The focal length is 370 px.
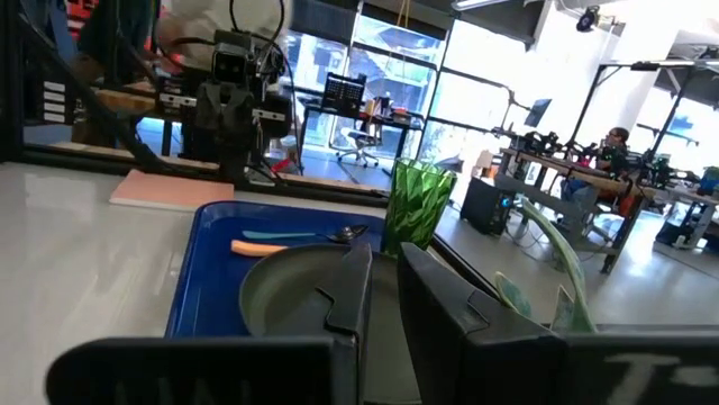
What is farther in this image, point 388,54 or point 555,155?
point 388,54

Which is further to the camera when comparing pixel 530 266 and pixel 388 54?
pixel 388 54

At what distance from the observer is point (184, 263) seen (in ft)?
1.34

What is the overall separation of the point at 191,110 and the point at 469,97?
482.8 centimetres

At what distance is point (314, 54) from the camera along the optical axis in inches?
177.03

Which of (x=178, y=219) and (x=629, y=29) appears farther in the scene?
(x=629, y=29)

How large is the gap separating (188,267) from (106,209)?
0.733 ft

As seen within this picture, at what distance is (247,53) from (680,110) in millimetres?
5397

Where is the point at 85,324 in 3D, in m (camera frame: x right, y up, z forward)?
(-0.236, -0.106, 0.315)

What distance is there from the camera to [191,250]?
440 millimetres

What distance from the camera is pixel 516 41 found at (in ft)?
15.30

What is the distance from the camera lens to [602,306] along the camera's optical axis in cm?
259.6

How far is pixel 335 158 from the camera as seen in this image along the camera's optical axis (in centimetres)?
491.0

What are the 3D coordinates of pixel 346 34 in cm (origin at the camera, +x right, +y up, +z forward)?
(-13.7, 206.0, 448.3)

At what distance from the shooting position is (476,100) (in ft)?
15.97

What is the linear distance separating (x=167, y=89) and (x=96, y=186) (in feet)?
0.76

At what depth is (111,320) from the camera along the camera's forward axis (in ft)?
1.07

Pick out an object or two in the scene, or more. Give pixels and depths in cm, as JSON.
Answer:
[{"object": "cup", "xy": [416, 210], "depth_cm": 50.6}]
